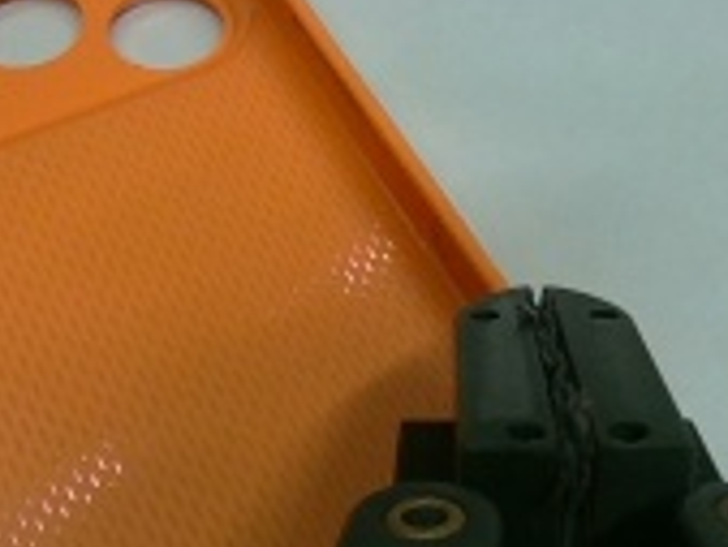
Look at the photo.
[request] How far off is the surface at x=652, y=148 from whoever took this picture?
[reply] 0.136 meters.
[request] In three-dimensional space, how far apart are the surface at x=40, y=445 and the surface at x=394, y=204?
[reply] 0.054 meters.
[request] the depth at the surface at x=239, y=359?
[reply] 0.116 meters.
[request] is the surface at x=40, y=445 closer than 0.2 meters to the camera
Yes or no?
[reply] Yes.
[request] Depth of the surface at x=19, y=424 from the viewer?
[reply] 0.112 meters.
[request] Find the distance between the surface at x=290, y=454 and the camera.
[reply] 0.109 meters.
[request] I'd like the distance from the camera to the surface at x=394, y=204.
[reply] 0.129 meters.
[request] How far is the surface at x=652, y=148 away from the surface at x=420, y=178?
[reply] 0.037 meters.
